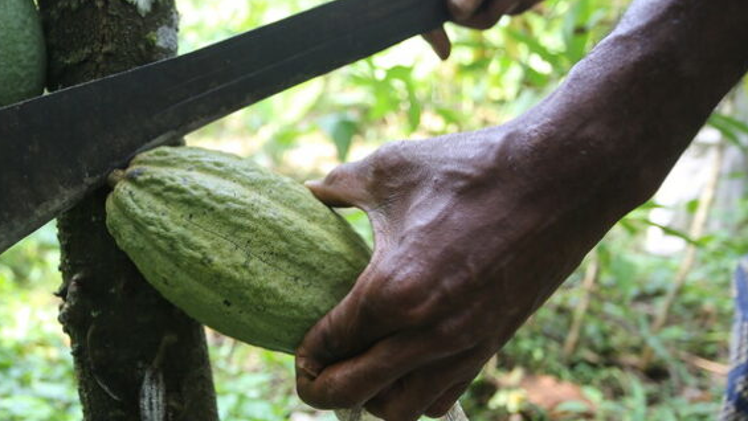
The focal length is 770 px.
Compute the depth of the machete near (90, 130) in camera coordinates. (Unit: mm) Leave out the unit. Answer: 480
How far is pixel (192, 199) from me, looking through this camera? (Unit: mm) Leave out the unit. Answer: 470
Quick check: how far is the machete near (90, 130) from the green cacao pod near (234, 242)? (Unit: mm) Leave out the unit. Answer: 116
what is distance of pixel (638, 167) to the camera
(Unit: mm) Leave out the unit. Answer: 465
